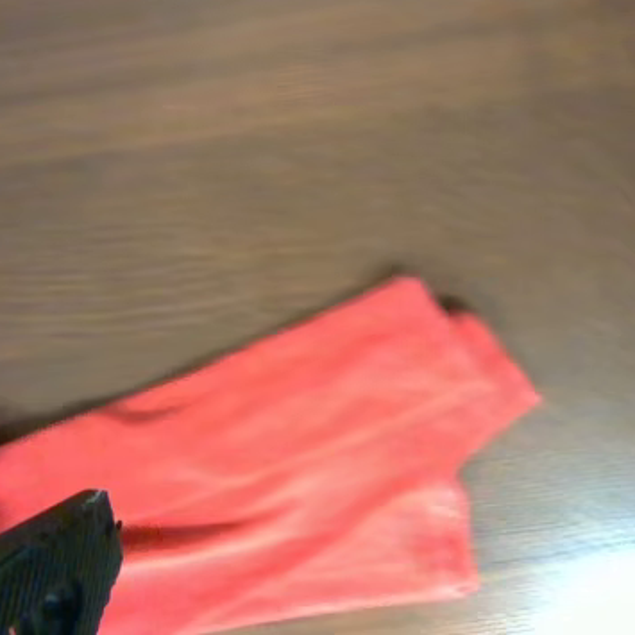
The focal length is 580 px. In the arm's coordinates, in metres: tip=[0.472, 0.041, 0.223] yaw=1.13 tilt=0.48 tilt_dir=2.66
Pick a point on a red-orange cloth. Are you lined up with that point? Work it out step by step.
Red-orange cloth: at (274, 464)
Where the gripper would land: (378, 394)
Gap right in the picture ≈ -0.058 m
Gap up in the picture ≈ -0.039 m
Picture right, in the arm's axes = (cos(yaw), sin(yaw)) = (cos(1.13), sin(1.13)) = (0.427, 0.904)
Picture up, in the arm's axes = (-sin(yaw), cos(yaw)) = (-0.904, 0.427)
Move = gap right × picture right + gap up × picture up = -0.058 × (0.427, 0.904) + (-0.039) × (-0.904, 0.427) = (0.010, -0.069) m
Target = tip + move = (0.472, 0.041) + (0.010, -0.069) = (0.482, -0.028) m
Distance to move = √(0.010² + (-0.069)²) = 0.070 m
Lined up (within 0.02 m)? 0.070 ≥ 0.02, so no
